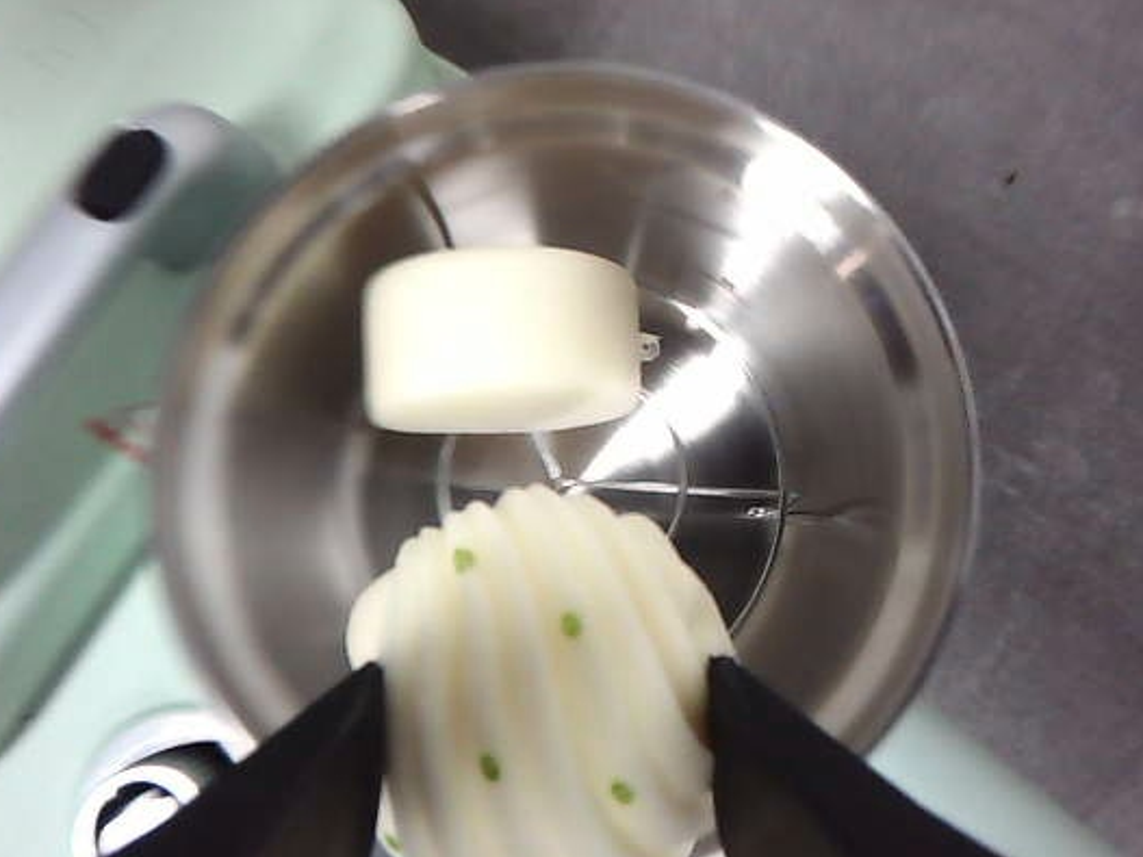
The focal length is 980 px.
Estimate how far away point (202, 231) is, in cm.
23.3
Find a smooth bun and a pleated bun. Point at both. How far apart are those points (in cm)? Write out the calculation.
Smooth bun: at (497, 339), depth ≈ 20.1 cm
Pleated bun: at (543, 701), depth ≈ 11.1 cm
Offset across the image ≈ 5.3 cm
Depth offset = 20.1 − 11.1 = 9.0 cm
Straight-line distance = √(offset across the image² + depth offset²) = √(5.3² + 9.0²) = 10.4 cm
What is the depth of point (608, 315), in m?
0.207
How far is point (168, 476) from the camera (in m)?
0.188
